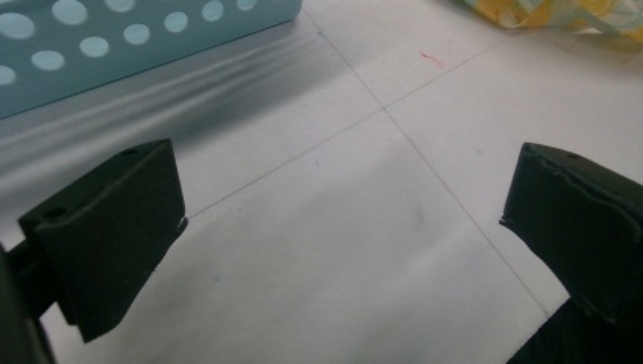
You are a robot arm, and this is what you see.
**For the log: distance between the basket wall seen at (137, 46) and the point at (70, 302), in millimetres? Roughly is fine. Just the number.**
106

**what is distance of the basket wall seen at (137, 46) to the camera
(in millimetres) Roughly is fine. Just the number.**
126

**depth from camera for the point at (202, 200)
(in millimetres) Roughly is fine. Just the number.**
126

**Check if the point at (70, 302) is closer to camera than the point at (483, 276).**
yep

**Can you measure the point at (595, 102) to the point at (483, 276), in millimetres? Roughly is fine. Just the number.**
121

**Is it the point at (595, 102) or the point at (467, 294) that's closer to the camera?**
point at (467, 294)

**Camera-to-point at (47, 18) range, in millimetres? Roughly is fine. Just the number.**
101

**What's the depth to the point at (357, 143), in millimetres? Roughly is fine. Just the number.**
144

